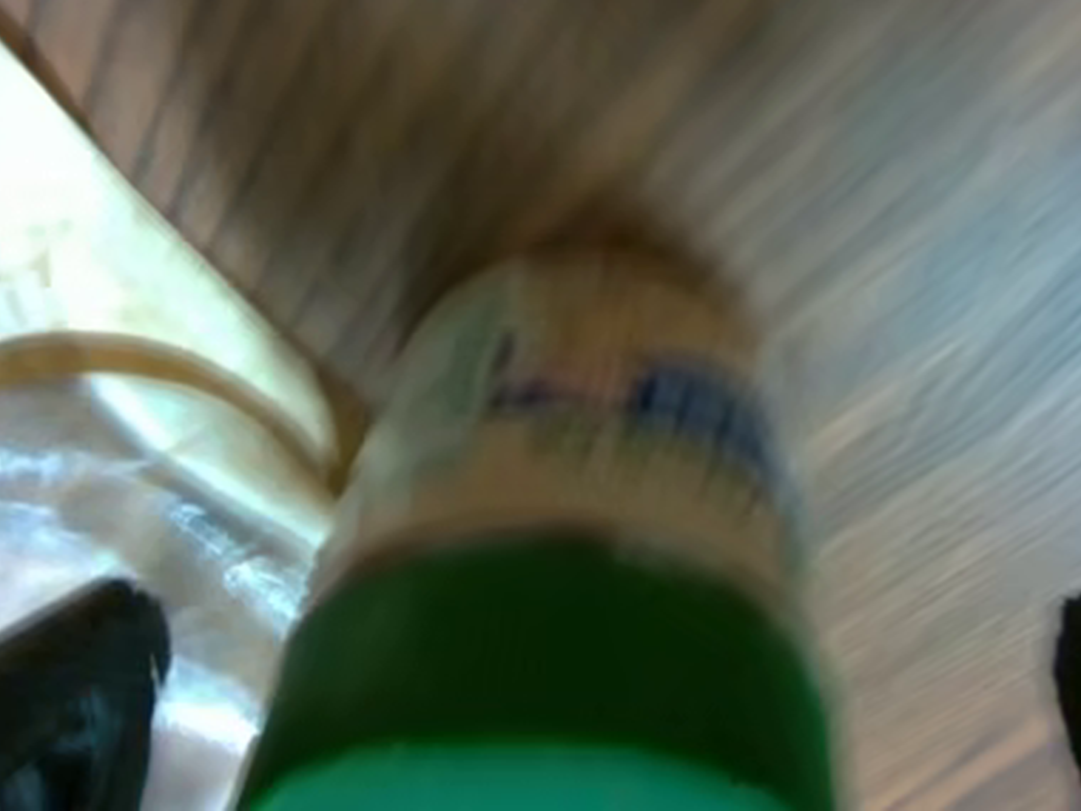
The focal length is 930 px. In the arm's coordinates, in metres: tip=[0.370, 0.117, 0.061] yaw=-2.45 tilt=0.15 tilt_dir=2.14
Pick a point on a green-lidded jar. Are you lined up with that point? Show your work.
Green-lidded jar: at (544, 658)
Going straight down, the gripper lands at: (638, 296)
Offset right in the image ≈ -0.007 m
Offset up in the image ≈ 0.012 m, after correcting for the viewing angle (in raw pixels, the point is below the landing spot)
Image right, in the arm's axes = (cos(yaw), sin(yaw)) = (cos(-2.45), sin(-2.45)) = (-0.770, -0.638)
Image up, in the arm's axes = (-sin(yaw), cos(yaw)) = (0.638, -0.770)
Move = offset right × image right + offset up × image up = -0.007 × (-0.770, -0.638) + 0.012 × (0.638, -0.770) = (0.013, -0.005) m
New position = tip + move = (0.370, 0.117) + (0.013, -0.005) = (0.383, 0.112) m
Length of the move = √(0.013² + (-0.005)²) = 0.014 m
Lined up (within 0.02 m)? 0.014 < 0.02, so yes
